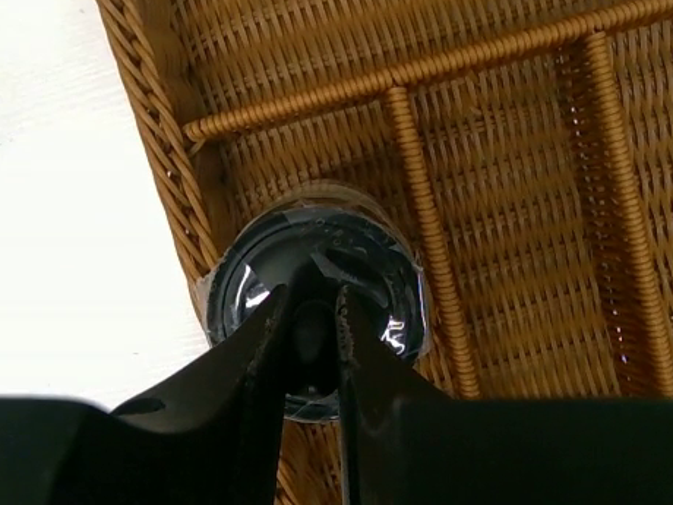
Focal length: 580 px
The 3D distance between the spot at x=300, y=158 and the spot at x=218, y=385 comes to 8.4 inches.
Of the spot at x=407, y=233 and the spot at x=218, y=385, the camera is closer to the spot at x=218, y=385.
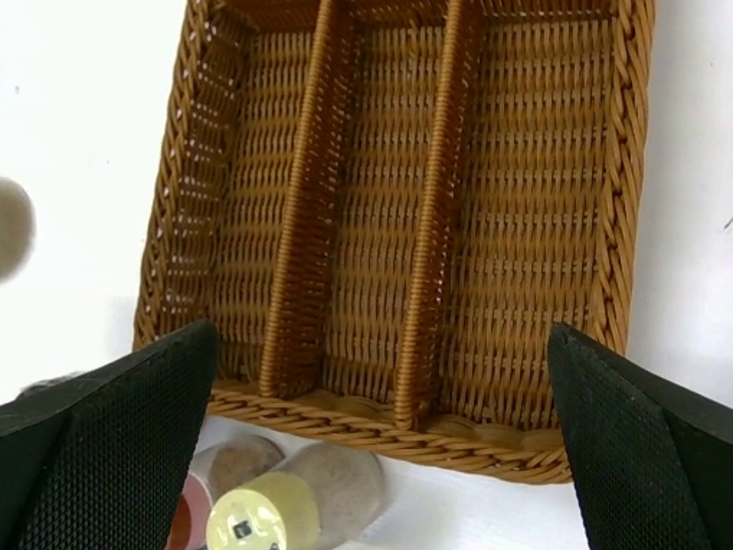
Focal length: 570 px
The 3D distance between the spot at x=614, y=388 and the spot at x=480, y=187 comes to 10.3 inches.
Of the spot at x=262, y=20 and the spot at x=151, y=108, the camera is closer to the spot at x=262, y=20.
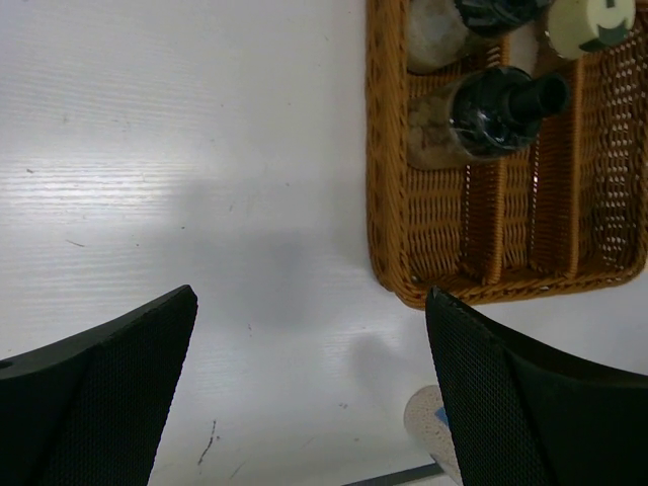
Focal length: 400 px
The 3D distance between the spot at x=410, y=223 and the spot at x=448, y=335 comes to 10.3 inches.
Of the spot at x=631, y=344 and the spot at x=208, y=323, the camera is closer to the spot at x=208, y=323.
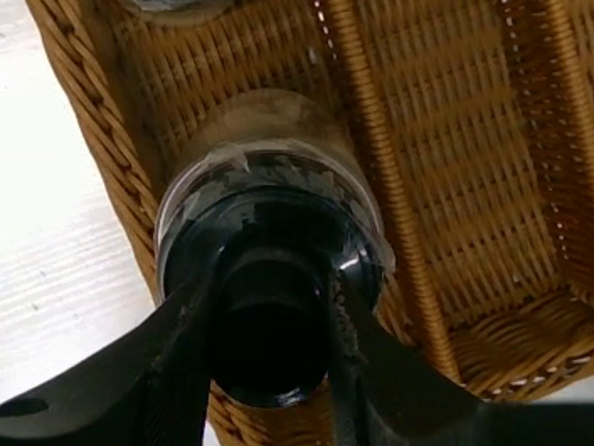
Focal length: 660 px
The 3D distance between the spot at x=288, y=73 and the spot at x=74, y=340 comes to 6.5 inches.
Of the spot at x=132, y=185 and the spot at x=253, y=281, the camera is closer to the spot at x=253, y=281.
